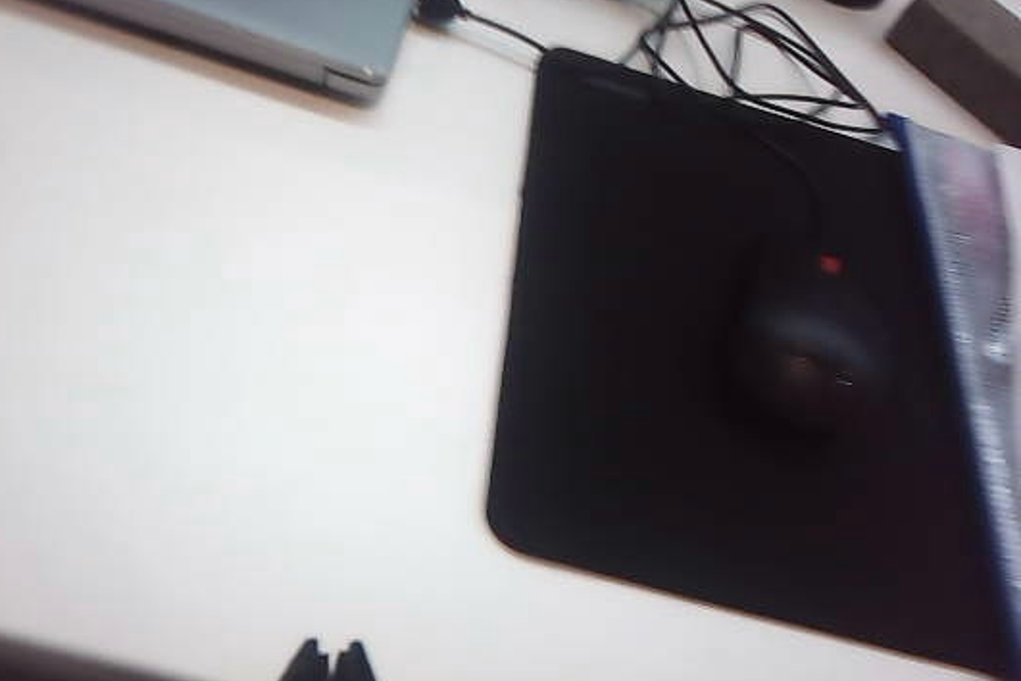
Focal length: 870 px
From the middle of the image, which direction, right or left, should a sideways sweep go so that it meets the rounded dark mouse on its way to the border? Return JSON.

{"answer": "right"}

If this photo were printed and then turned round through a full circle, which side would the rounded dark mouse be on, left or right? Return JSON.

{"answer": "right"}

